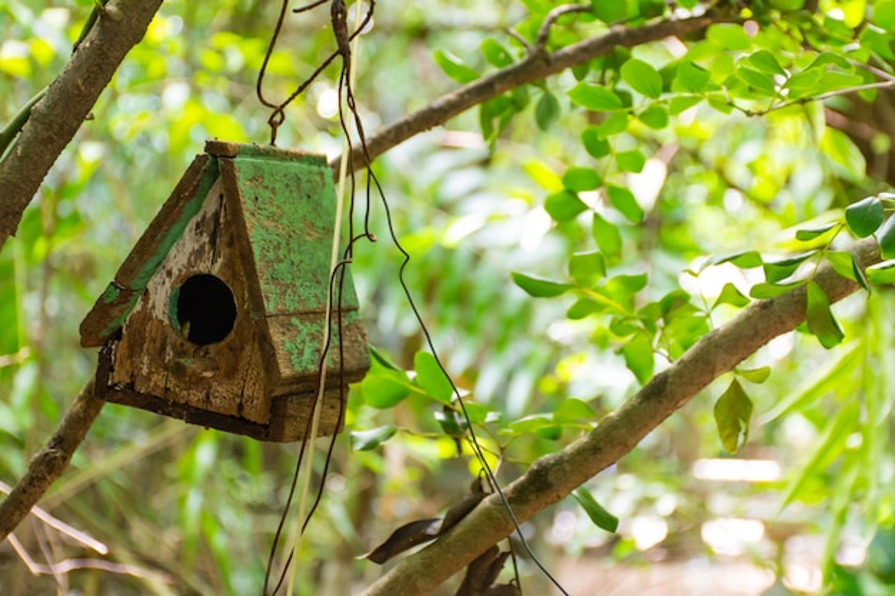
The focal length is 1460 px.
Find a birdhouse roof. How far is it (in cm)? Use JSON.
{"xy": [260, 233], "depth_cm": 95.3}
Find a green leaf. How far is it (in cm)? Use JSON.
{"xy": [734, 418], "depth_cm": 105.7}
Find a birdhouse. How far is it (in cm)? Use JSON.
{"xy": [235, 299], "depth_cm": 97.2}
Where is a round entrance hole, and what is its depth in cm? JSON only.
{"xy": [205, 309], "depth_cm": 107.8}
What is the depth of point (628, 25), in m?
1.178
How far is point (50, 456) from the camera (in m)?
1.014
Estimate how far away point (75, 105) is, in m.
0.924
